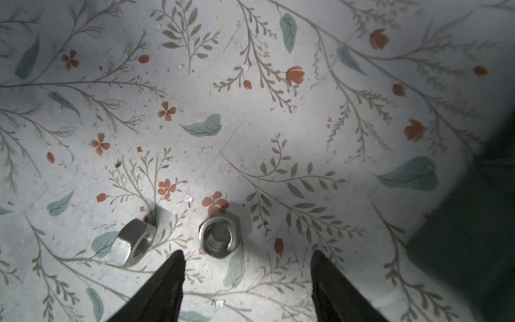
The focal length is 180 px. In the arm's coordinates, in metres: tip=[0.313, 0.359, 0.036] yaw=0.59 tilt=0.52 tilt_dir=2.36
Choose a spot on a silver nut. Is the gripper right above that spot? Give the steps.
Silver nut: at (135, 238)
Spot straight below the gripper: (250, 240)
Gap right in the image ≈ -0.065 m
Gap up in the image ≈ 0.007 m
Image right, in the arm's axes = (cos(yaw), sin(yaw)) = (cos(0.59), sin(0.59)) = (0.831, 0.556)
Image up, in the arm's axes = (-sin(yaw), cos(yaw)) = (-0.556, 0.831)
Move = gap right × image right + gap up × image up = -0.065 × (0.831, 0.556) + 0.007 × (-0.556, 0.831) = (-0.058, -0.030) m
New position = tip + move = (0.313, 0.359) + (-0.058, -0.030) = (0.255, 0.329) m
Distance to move = √((-0.058)² + (-0.030)²) = 0.065 m
Lined up (within 0.02 m)? 0.065 ≥ 0.02, so no
